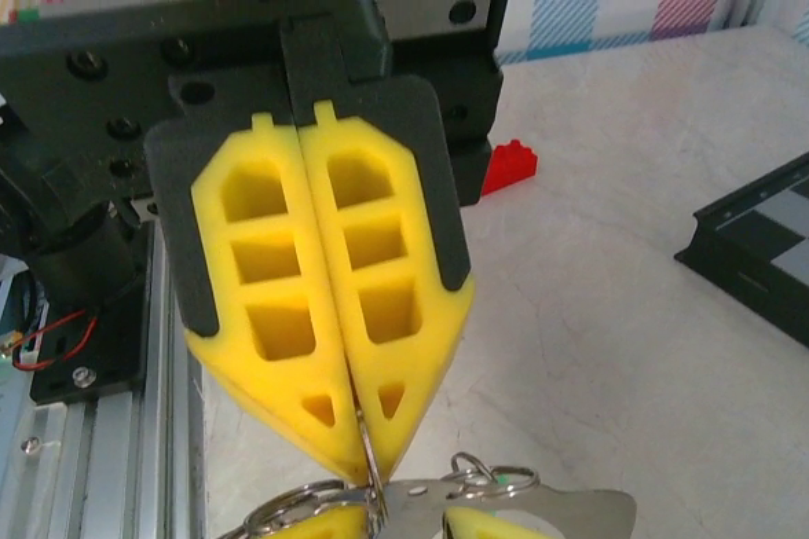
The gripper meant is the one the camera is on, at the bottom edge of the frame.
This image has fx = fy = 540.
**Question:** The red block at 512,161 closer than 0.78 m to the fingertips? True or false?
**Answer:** True

